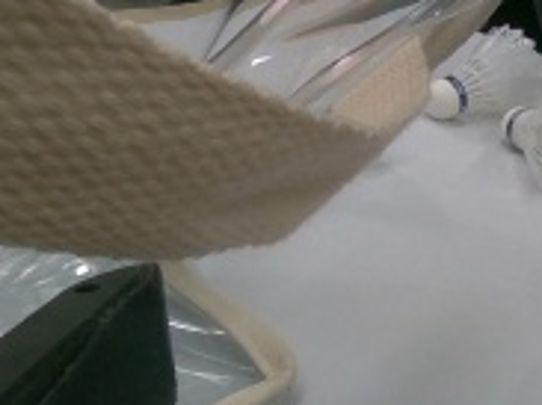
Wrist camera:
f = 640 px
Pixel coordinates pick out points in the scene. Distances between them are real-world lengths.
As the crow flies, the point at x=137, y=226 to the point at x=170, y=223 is 0.3 cm.
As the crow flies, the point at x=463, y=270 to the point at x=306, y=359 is 8.9 cm.
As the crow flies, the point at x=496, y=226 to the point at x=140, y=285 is 24.2 cm.
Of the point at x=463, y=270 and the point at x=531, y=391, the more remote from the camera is the point at x=463, y=270.
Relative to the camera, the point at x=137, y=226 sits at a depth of 7.2 cm.
